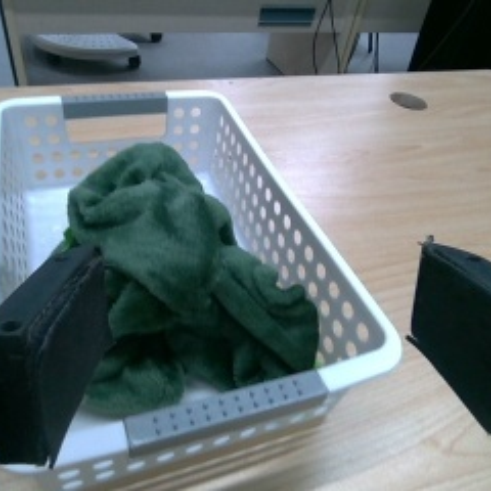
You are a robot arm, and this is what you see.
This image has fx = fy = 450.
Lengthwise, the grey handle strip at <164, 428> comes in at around 3 inches.
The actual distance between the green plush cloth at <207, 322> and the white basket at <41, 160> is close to 8 inches.
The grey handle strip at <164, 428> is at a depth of 6 inches.
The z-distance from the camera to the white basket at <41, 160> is 14 inches.
